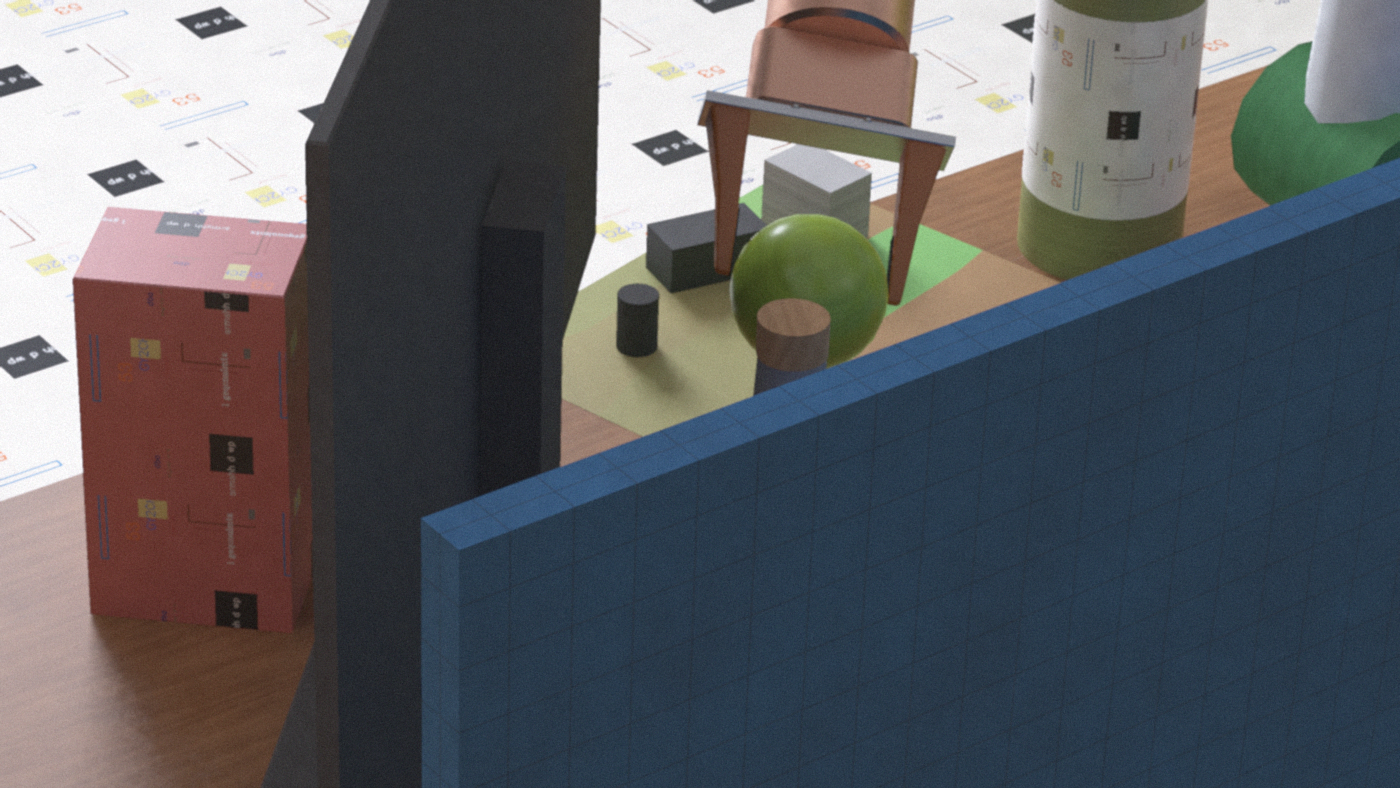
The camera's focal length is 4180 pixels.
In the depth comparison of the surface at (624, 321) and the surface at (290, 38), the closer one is the surface at (624, 321).
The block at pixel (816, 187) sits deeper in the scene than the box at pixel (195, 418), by 0.35 meters.
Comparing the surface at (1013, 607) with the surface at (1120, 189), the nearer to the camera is the surface at (1013, 607).
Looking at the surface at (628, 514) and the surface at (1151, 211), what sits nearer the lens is the surface at (628, 514).
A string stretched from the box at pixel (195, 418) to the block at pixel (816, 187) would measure 0.47 meters.
